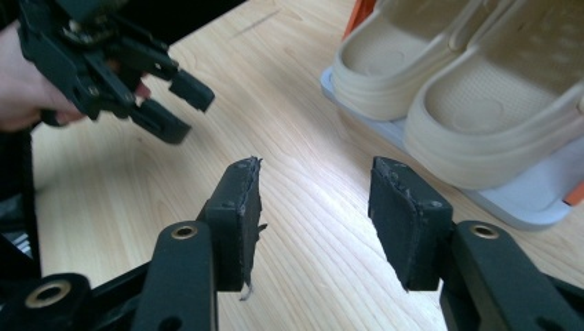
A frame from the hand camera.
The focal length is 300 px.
Question: How far does the grey bottom tray @ (x=537, y=200) lie from the point of view of this shot? (Unit: centimetres) Round it. Digits only.
Answer: 21

Question: Distance between the grey bottom tray @ (x=537, y=200) and point (x=493, y=55) please
(Unit: centimetres) Round it. Digits only.
Answer: 12

Question: From the viewpoint of this shot, is point (x=493, y=55) under 30 cm away? Yes or no?
Answer: Yes

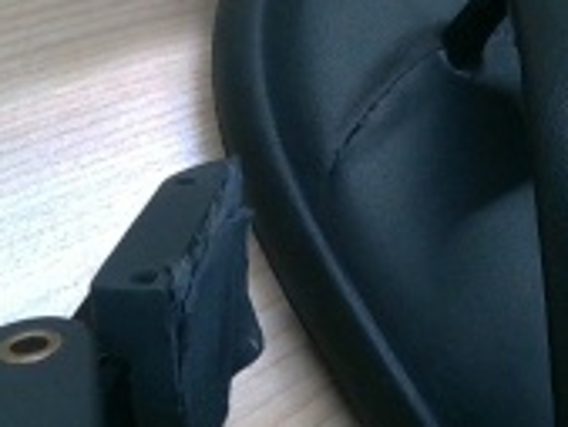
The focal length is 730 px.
Question: How far does point (x=408, y=233) lie from the point of view of this shot? (Unit: centimetres) Round it. Digits only.
Answer: 16

Question: Distance between point (x=206, y=361) and point (x=18, y=1) please
(Unit: centimetres) Round it. Digits only.
Answer: 13

Question: From the viewpoint of this shot, is point (x=391, y=321) under 8 cm away? Yes or no?
Answer: No

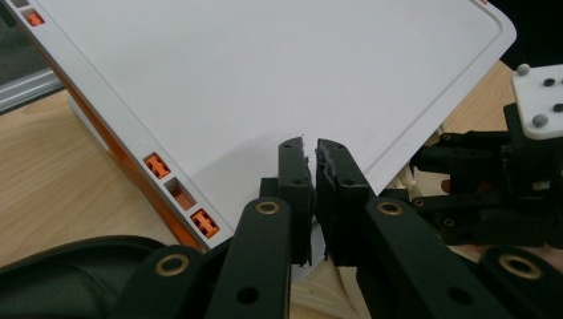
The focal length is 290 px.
Question: How far does the white box lid @ (x=266, y=65) lie from the point of view of this shot? (Unit: centimetres) Round it. Digits only.
Answer: 13

Question: Distance between point (x=392, y=152) and the white box lid @ (x=266, y=65) please
(Unit: centimetres) Round it. Digits only.
Answer: 7

Question: From the viewpoint of this shot, is point (x=104, y=271) under 9 cm away? Yes or no?
Answer: No

